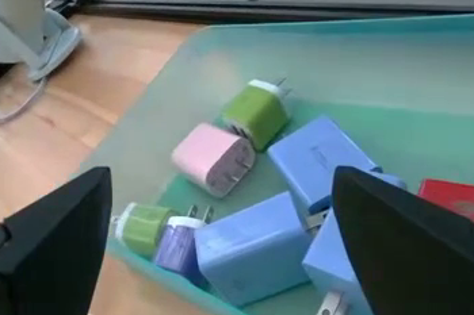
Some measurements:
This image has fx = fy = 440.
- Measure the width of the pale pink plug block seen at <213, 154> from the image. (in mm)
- 46 mm wide.
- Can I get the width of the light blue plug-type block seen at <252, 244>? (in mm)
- Maybe 54 mm.
